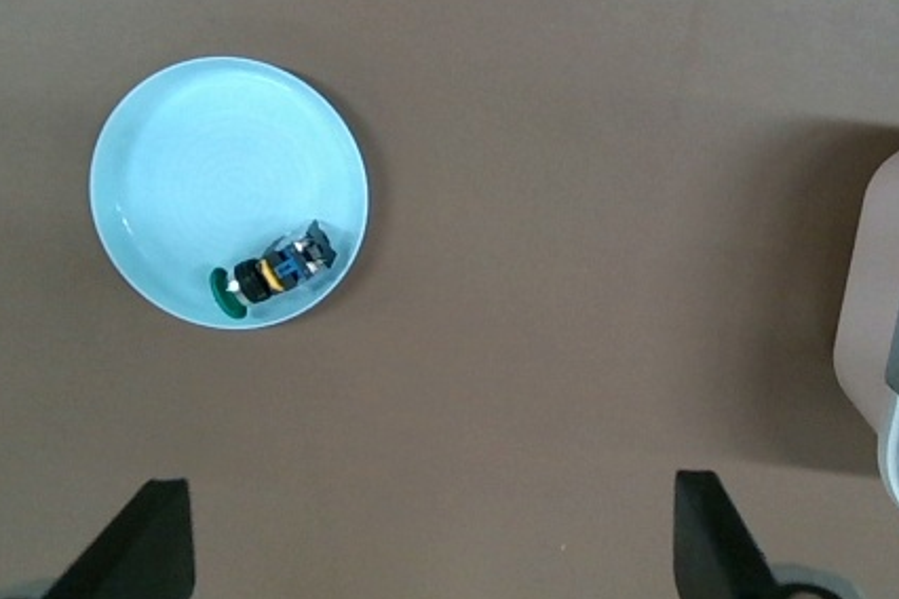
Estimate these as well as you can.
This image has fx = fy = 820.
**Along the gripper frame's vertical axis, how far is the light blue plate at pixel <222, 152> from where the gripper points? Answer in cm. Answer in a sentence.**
Shift 4.8 cm up.

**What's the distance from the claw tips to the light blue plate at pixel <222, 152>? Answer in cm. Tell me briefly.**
approx 43.3 cm

